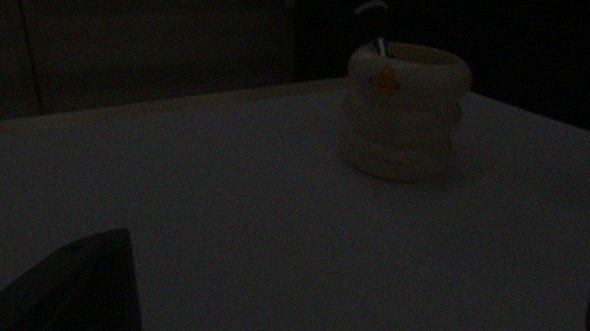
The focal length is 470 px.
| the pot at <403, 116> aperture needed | 10.0 centimetres |
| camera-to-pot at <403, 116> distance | 37.0 centimetres |
